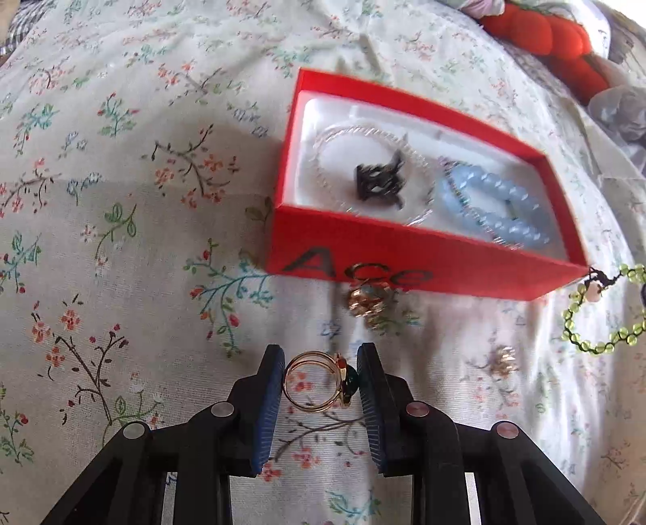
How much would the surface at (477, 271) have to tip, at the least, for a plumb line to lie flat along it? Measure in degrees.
1 degree.
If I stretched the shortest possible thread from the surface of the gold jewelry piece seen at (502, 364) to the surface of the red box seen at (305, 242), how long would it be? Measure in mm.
29mm.
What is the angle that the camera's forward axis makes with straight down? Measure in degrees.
27 degrees.
